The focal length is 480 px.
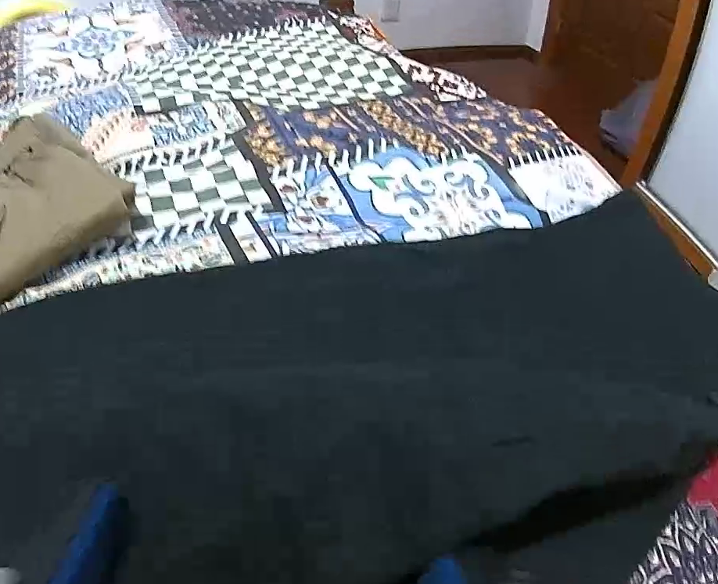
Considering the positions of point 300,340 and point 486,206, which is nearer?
point 300,340

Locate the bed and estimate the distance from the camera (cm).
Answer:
(294, 93), 44.8 cm

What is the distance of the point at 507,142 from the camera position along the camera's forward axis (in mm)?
377

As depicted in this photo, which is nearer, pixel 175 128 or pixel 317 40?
pixel 175 128

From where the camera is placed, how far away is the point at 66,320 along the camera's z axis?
0.17 m

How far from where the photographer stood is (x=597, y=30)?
1.67 m

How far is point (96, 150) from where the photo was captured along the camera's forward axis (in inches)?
12.68

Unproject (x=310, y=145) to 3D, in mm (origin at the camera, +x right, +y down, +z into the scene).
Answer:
(-32, -108, 344)

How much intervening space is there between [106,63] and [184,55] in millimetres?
98

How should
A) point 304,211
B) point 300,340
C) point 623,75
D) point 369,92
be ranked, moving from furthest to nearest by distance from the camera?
point 623,75 → point 369,92 → point 304,211 → point 300,340

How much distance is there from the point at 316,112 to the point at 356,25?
243 mm

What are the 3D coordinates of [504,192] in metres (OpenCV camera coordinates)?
(0.109, -0.075, 0.343)

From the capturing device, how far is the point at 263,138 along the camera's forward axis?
347 millimetres

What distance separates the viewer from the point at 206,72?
0.47 meters

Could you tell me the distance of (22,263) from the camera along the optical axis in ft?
0.69

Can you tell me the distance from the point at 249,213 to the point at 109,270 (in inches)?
3.51

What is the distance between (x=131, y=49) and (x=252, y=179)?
1.186ft

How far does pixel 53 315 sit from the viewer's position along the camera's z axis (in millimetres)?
175
